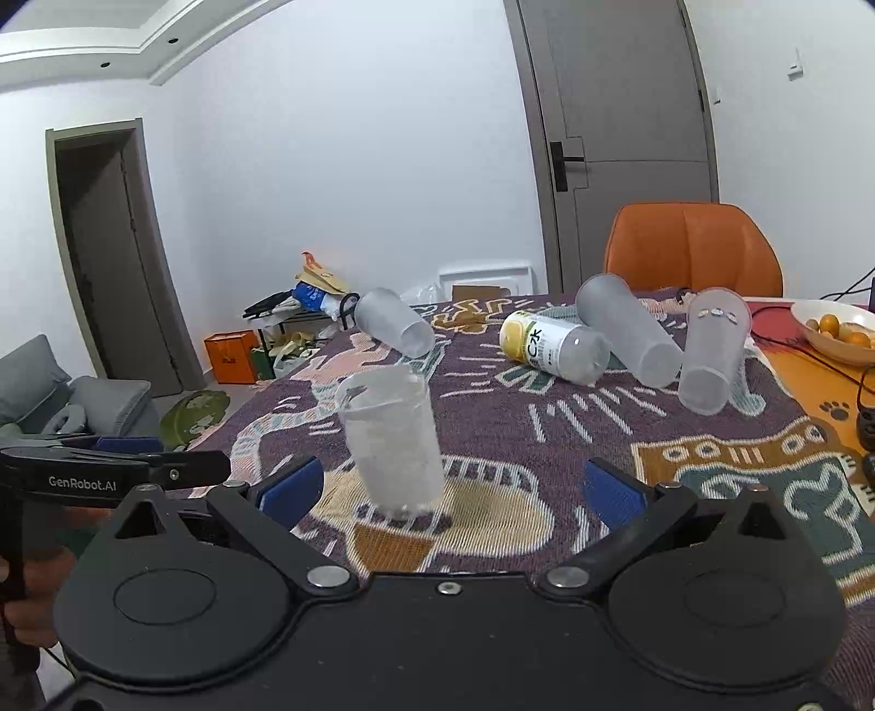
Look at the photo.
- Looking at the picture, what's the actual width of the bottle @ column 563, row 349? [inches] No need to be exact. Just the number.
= 2
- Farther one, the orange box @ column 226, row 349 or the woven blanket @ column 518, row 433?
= orange box
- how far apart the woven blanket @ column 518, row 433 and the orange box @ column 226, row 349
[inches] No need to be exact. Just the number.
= 99
